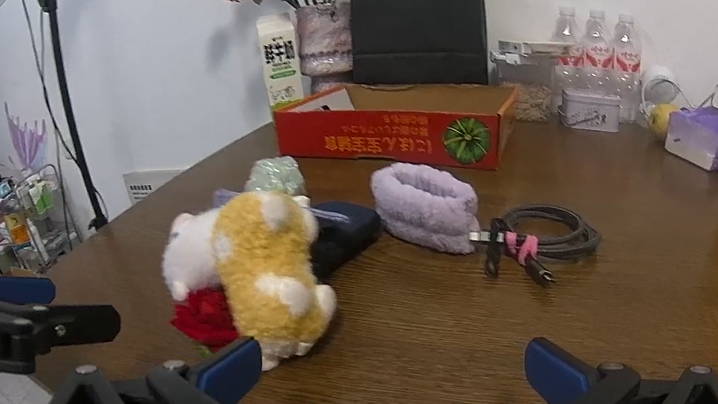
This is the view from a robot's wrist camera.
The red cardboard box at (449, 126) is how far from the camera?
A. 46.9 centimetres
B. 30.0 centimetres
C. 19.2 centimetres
A
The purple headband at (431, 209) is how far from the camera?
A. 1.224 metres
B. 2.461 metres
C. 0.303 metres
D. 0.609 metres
C
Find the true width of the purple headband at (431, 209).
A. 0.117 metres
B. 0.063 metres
B
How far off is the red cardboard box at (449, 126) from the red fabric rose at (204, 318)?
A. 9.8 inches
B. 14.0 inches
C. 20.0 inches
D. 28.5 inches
B
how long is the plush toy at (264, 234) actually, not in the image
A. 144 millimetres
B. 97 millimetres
B
